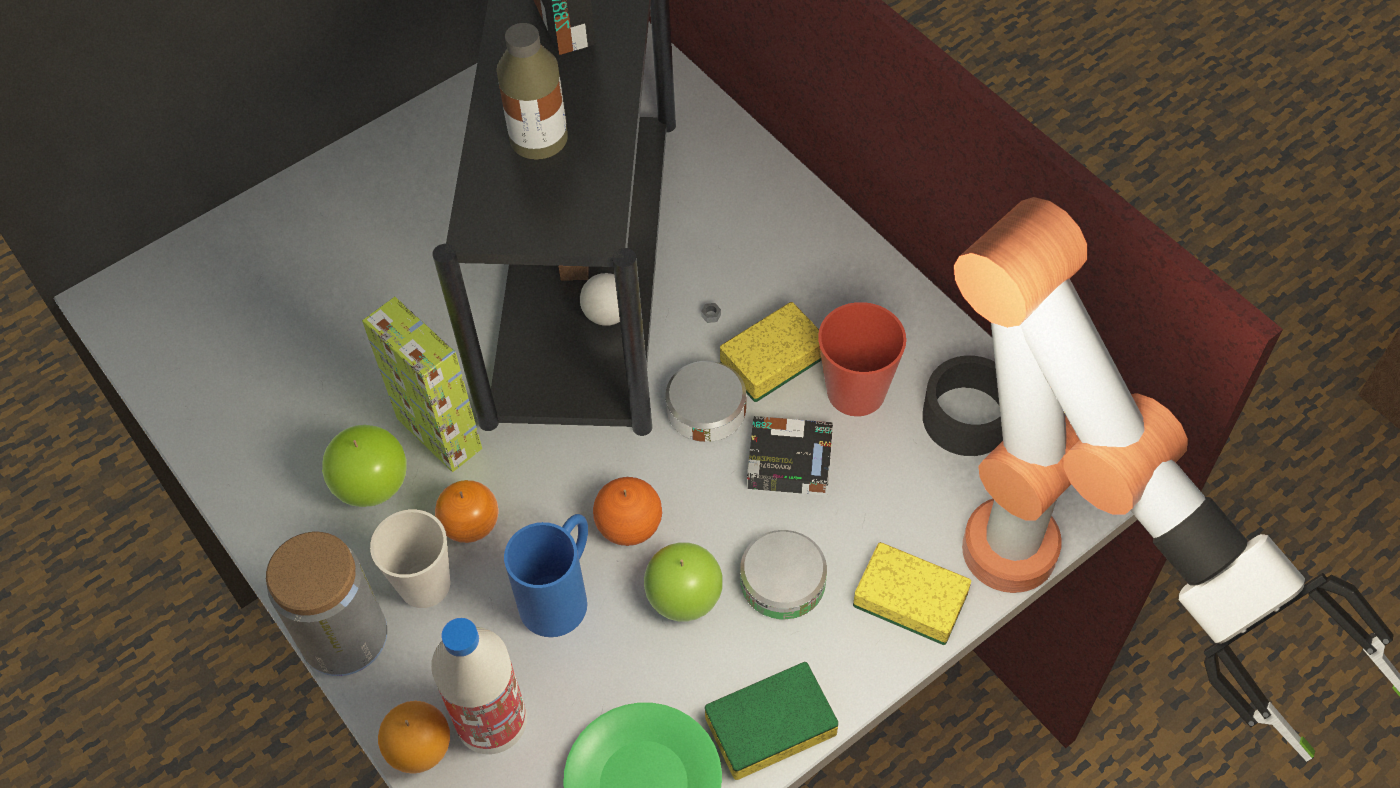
[request] How far does the camera sit from the mug seen at (546, 564)?
Options: 107 cm | 154 cm | 223 cm
[reply] 154 cm
[request] Let me know the depth of the box seen at (789, 455).
Options: 160 cm | 32 cm | 94 cm | 55 cm
[reply] 160 cm
[request] Depth reading at the spot at (491, 370)?
Options: 170 cm | 118 cm
[reply] 170 cm
[request] Between the bottle seen at (531, 94) and the sponge seen at (773, 351), which is at greater depth?
Options: the bottle | the sponge
[reply] the sponge
[request] Say the depth of the spot at (786, 555).
Options: 100 cm | 153 cm | 235 cm
[reply] 153 cm
[request] How far back from the lens is the spot at (971, 568)?
Options: 155 cm | 279 cm | 502 cm
[reply] 155 cm
